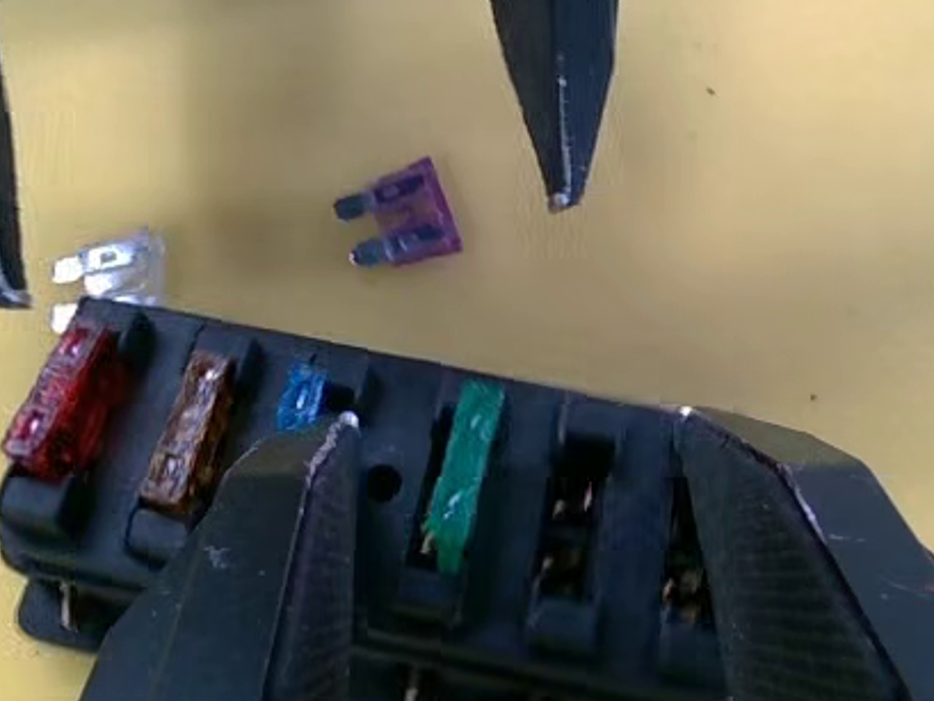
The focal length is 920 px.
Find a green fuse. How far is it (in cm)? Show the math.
Pixel: (464, 469)
Endpoints: (438, 564), (483, 384)
Apparent size = √((483 - 438)² + (564 - 384)²) = 186 px
True size ≈ 2.4 cm
Distance from the camera = focal length × true size / apparent size = 920 × 2.4 / 186 = 11.9 cm
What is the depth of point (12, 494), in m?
0.108
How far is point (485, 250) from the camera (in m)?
0.157
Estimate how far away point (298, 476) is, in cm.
7.9
